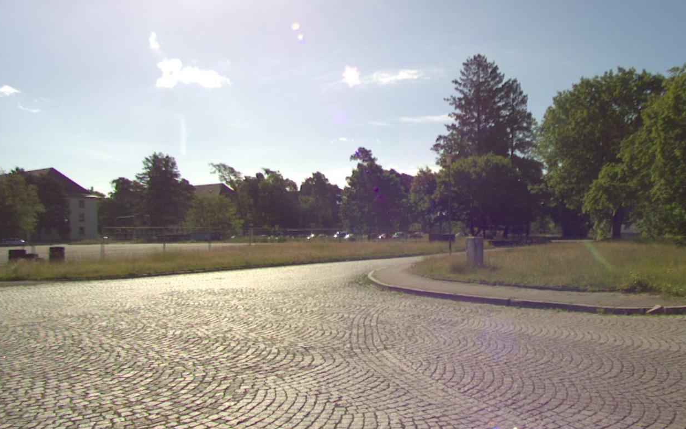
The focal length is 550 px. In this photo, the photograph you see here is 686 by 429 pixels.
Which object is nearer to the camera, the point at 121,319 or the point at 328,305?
the point at 121,319

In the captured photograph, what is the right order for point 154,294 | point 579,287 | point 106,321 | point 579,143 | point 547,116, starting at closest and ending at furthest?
point 106,321, point 579,287, point 154,294, point 579,143, point 547,116

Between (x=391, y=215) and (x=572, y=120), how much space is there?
29.4 m

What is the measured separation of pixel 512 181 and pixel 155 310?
195ft

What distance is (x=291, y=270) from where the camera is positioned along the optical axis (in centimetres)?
2760

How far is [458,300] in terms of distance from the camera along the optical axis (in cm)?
1250

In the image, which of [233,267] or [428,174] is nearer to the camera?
[233,267]

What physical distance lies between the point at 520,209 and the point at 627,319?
60.6 meters

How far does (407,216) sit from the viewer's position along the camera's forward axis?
7367cm

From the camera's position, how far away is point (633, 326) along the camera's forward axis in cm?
807

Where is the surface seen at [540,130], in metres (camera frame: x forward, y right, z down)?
(58.79, 21.62, -8.92)

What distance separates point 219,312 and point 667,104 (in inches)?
1000

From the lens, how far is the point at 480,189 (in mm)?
66954

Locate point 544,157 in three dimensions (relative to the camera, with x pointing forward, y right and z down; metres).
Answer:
(60.62, 22.86, -6.29)

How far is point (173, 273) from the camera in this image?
2495 cm

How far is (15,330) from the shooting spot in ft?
31.2

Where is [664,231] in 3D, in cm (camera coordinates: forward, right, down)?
(3187, 1953, 97)

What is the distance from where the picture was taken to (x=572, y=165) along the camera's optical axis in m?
52.1

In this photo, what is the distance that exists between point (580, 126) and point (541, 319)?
5022 cm

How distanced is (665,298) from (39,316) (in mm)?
12114

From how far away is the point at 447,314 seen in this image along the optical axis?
10274mm

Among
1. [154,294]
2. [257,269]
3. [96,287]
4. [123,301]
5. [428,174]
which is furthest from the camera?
[428,174]

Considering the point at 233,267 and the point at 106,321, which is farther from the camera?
the point at 233,267
